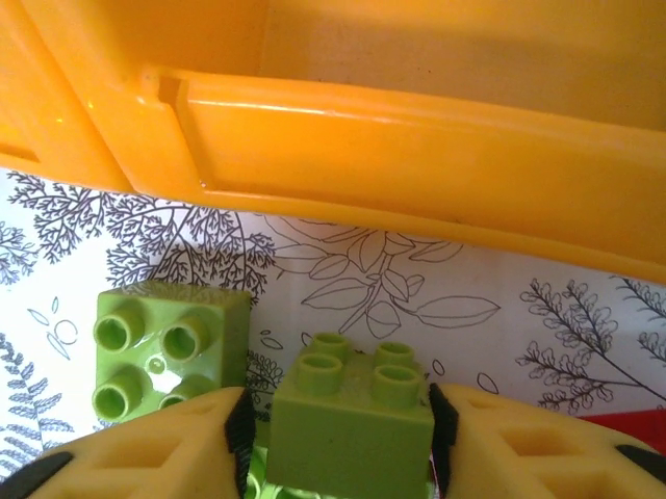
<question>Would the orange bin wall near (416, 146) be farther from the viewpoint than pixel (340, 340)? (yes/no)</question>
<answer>no</answer>
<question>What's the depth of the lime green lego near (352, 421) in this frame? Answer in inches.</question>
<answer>roughly 3 inches</answer>
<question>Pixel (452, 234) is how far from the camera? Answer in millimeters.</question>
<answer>roughly 71 millimeters</answer>
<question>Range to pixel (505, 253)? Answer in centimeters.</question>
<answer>roughly 10 centimeters</answer>
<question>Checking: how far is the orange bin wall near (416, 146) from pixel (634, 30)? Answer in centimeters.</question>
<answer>roughly 7 centimeters</answer>
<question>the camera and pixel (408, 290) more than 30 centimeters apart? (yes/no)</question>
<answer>no</answer>
